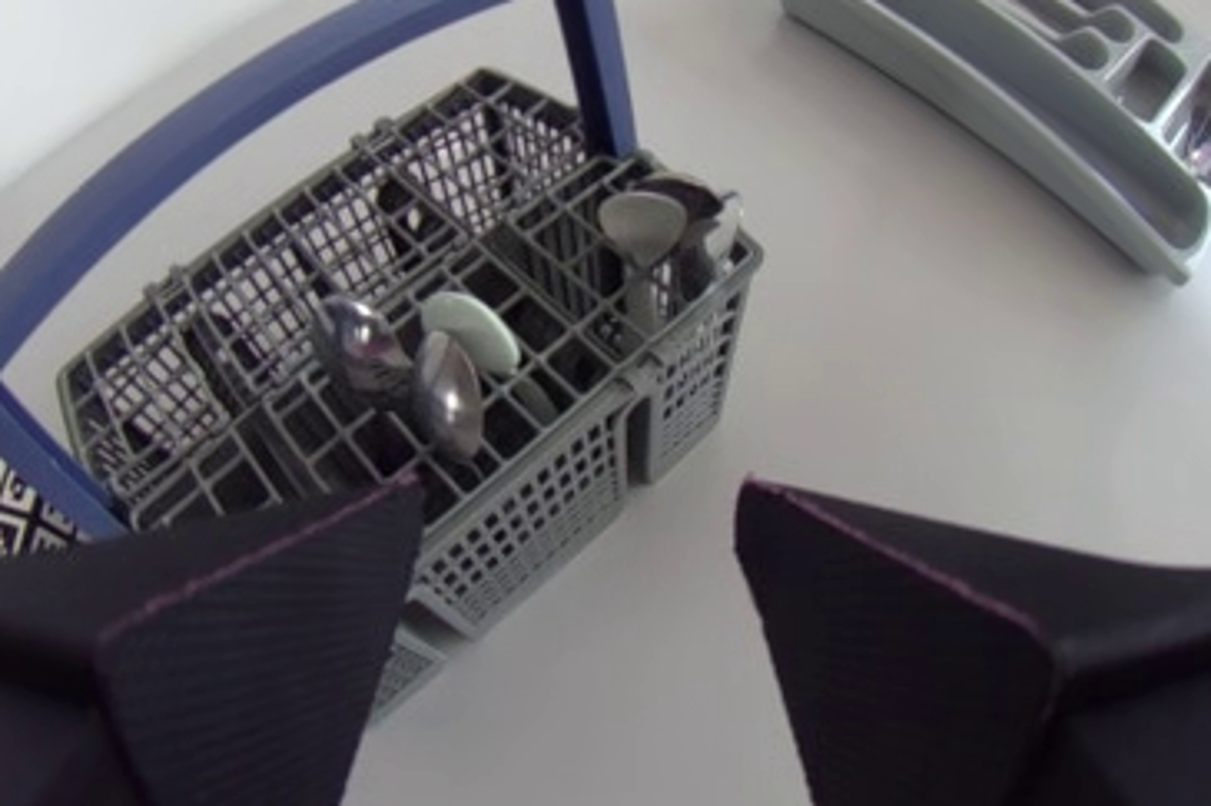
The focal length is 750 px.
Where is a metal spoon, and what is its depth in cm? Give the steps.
Location: (446, 379)
Edge pixels: (447, 333), (447, 452)
Span in pixels = 452 - 333 = 119 px
Physical span ~ 3.0 cm
Depth = focal length * physical span / span in pixels = 750 * 3.0 / 119 = 18.9 cm
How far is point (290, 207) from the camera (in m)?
0.267
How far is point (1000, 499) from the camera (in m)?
0.298
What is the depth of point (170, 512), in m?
0.195
